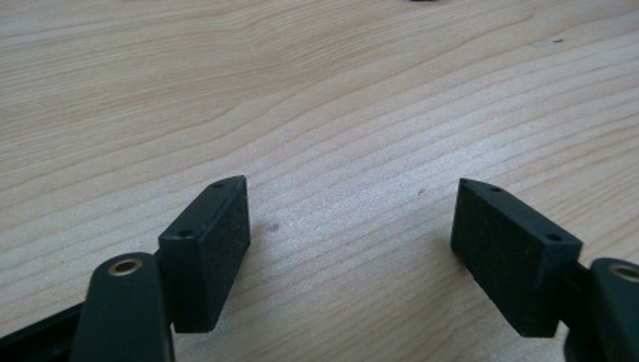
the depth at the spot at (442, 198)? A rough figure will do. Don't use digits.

One hundred fifteen millimetres.

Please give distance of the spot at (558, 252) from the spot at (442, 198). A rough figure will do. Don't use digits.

Forty-nine millimetres.

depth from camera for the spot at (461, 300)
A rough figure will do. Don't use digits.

Ninety-five millimetres.

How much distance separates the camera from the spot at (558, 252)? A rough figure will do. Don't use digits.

Sixty-seven millimetres.

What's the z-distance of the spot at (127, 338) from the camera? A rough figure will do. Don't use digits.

Fifty-two millimetres.

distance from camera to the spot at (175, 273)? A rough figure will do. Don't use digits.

Seventy-two millimetres.

